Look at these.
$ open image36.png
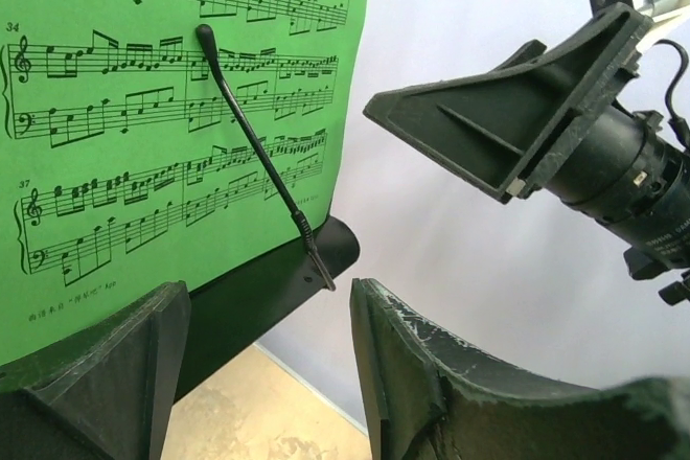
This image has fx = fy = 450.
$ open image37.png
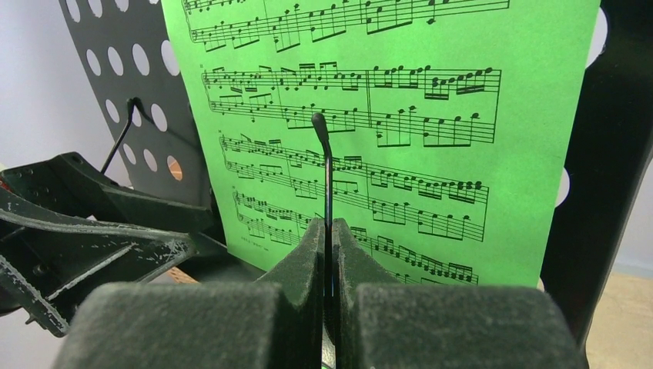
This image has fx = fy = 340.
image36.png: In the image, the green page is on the left.
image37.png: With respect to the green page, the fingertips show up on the left side of the frame.
